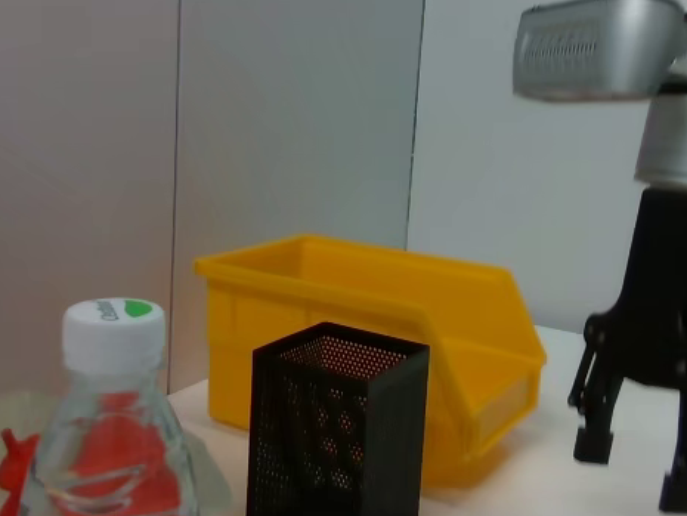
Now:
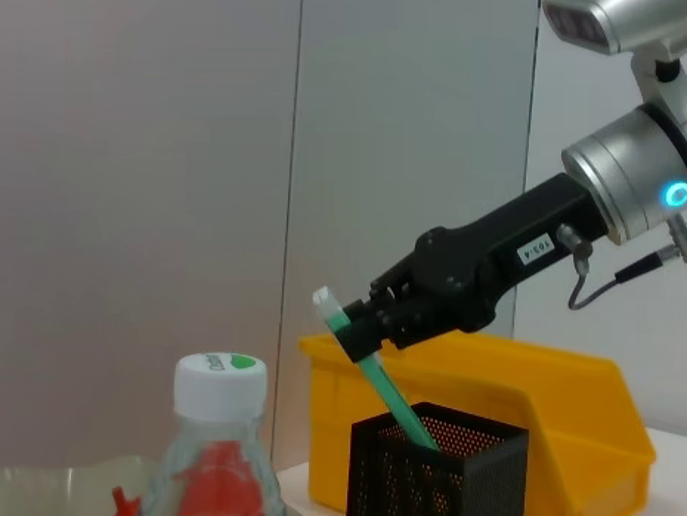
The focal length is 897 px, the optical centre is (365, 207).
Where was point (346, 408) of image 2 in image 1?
[245, 328]
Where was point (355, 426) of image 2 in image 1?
[256, 352]
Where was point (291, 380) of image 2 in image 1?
[187, 301]
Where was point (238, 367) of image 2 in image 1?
[133, 315]
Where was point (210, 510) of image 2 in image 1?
[109, 463]
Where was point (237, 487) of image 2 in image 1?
[137, 437]
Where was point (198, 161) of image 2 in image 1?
[76, 78]
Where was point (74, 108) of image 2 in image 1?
out of view
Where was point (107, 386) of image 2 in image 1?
out of view
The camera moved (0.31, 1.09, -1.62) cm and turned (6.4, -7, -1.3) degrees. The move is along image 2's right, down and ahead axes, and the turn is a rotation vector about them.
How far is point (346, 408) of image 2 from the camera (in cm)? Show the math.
In image 1: (245, 328)
Lens distortion: small
With the camera's turn undone = (245, 328) rotated by (-6.4, 7, 1.3) degrees = (350, 429)
Disparity in y = 429 - 408 = 21 px
Pixels from centre = 429 - 207 = 222 px
Depth = (focal length × move down - pixels from centre × move ahead) / disparity = (897 × 1.09 - 222 × (-1.62)) / 21 = (977.73 - (-359.64)) / 21 = 1337.37 / 21 = 63.7 cm
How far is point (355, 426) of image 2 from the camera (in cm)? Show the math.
In image 1: (256, 352)
Lens distortion: small
With the camera's turn undone = (256, 352) rotated by (-6.4, 7, 1.3) degrees = (360, 454)
Disparity in y = 454 - 426 = 28 px
Pixels from centre = 454 - 207 = 247 px
Depth = (focal length × move down - pixels from centre × move ahead) / disparity = (897 × 1.09 - 247 × (-1.62)) / 28 = (977.73 - (-400.14)) / 28 = 1377.87 / 28 = 49.2 cm
